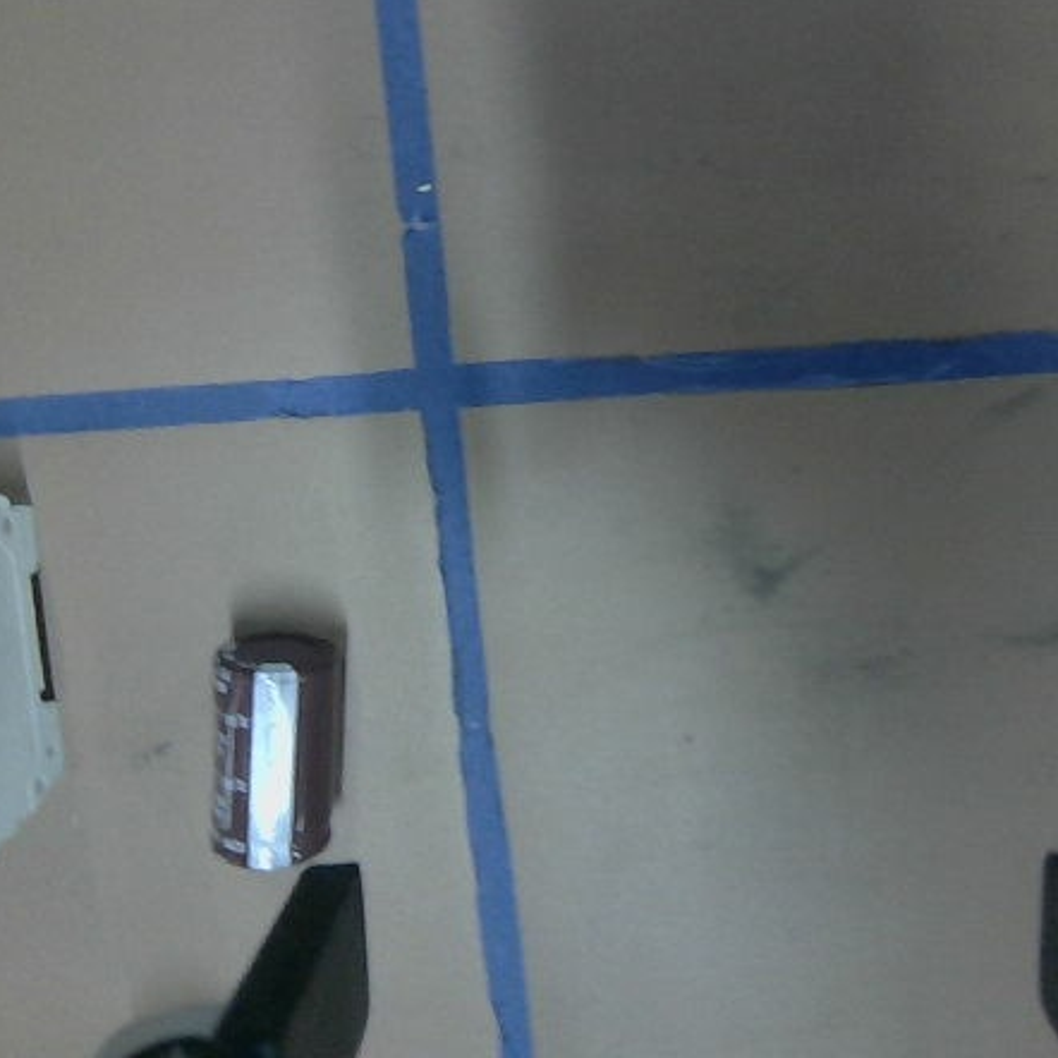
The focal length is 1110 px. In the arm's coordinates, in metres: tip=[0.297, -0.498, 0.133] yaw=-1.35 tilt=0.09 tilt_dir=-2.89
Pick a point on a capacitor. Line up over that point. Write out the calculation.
Capacitor: pixel (278, 685)
Going straight down, the gripper lands at: (653, 610)
Offset right in the image ~ -0.090 m
Offset up in the image ~ -0.008 m
Image right, in the arm's axes = (cos(yaw), sin(yaw)) = (cos(-1.35), sin(-1.35)) = (0.219, -0.976)
Image up, in the arm's axes = (-sin(yaw), cos(yaw)) = (0.976, 0.219)
Move = offset right * image right + offset up * image up = -0.090 * (0.219, -0.976) + (-0.008) * (0.976, 0.219) = (-0.028, 0.086) m
Target = tip + move = (0.297, -0.498) + (-0.028, 0.086) = (0.269, -0.412) m
Distance to move = sqrt((-0.028)**2 + 0.086**2) = 0.090 m
Already lined up (within 0.02 m)? 0.090 >= 0.02, so no
